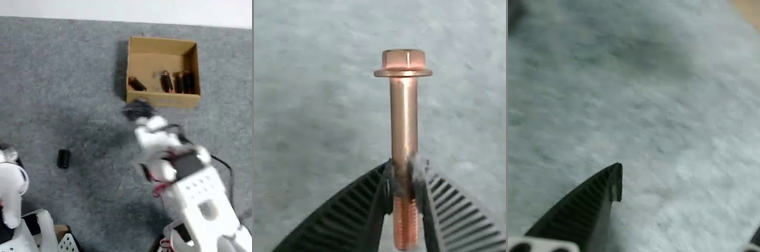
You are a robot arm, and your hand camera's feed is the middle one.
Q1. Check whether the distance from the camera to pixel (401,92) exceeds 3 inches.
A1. yes

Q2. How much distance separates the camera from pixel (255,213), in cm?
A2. About 28.7 centimeters.

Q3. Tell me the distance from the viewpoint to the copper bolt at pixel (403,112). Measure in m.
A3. I'd estimate 0.123 meters.

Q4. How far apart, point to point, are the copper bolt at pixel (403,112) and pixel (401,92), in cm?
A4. Approximately 0.8 centimeters.

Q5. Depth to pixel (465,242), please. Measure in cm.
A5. That's 8.4 centimeters.

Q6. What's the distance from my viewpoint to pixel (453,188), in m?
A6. The camera is 0.108 meters from pixel (453,188).

